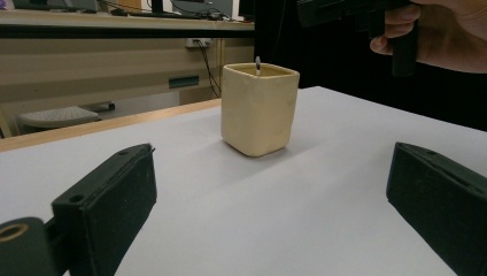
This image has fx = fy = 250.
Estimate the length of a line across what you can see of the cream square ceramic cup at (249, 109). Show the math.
Physical size ≈ 9.6 cm
Endpoints: (222, 109), (295, 110)
Apparent size = √((295 - 222)² + (110 - 109)²) = 73 px
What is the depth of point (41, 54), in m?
1.076
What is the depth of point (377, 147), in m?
0.389
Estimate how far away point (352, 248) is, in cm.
20.9
